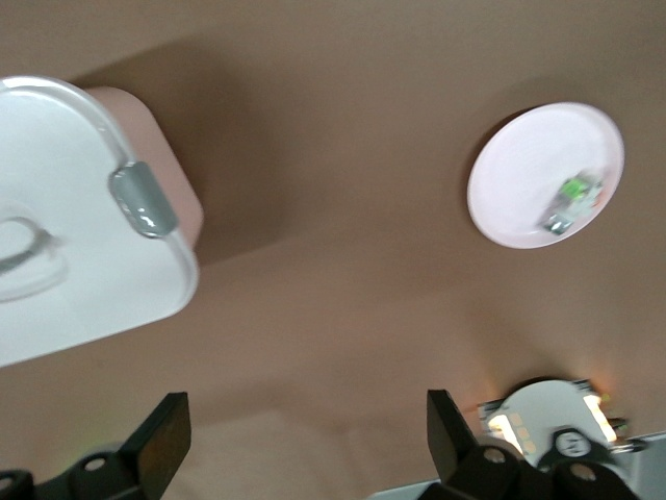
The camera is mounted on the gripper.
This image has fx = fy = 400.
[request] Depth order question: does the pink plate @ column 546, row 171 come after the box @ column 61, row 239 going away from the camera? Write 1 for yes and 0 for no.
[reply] 1
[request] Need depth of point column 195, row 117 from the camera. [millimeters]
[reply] Approx. 459 millimeters
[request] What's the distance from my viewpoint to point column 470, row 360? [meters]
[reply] Approx. 0.661 meters
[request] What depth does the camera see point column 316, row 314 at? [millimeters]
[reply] Approx. 605 millimeters
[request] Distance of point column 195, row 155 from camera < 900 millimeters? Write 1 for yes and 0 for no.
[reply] 1
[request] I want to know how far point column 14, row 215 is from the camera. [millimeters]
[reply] Approx. 346 millimeters
